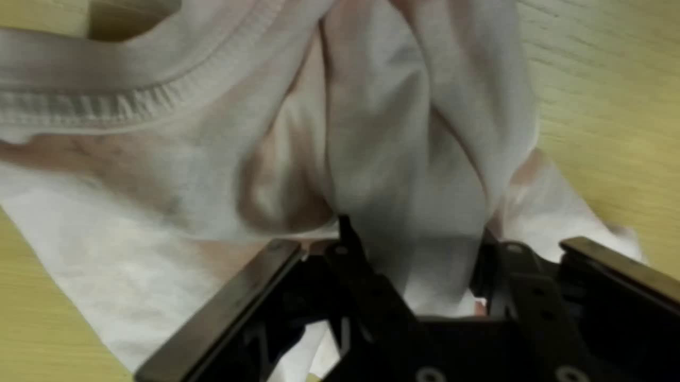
(1) I want to know how far the peach cloth t-shirt @ [382, 138] is from the camera.
Solution: 13.9 centimetres
(2) Depth comparison between point [210, 156] and point [119, 278]: which is farther?
Solution: point [119, 278]
(3) Guess how far point [335, 261] is from the lens.
Solution: 11.7 centimetres
(4) Which sits closer to the camera, point [169, 98] or point [526, 50], in this frame?
Solution: point [169, 98]
(5) What's the extra depth of point [76, 215] beyond point [31, 32]?
Solution: 2.2 centimetres
(6) Judging from the image, how far is the peach cloth t-shirt @ [382, 138] from point [119, 278]?
Solution: 13.2 centimetres
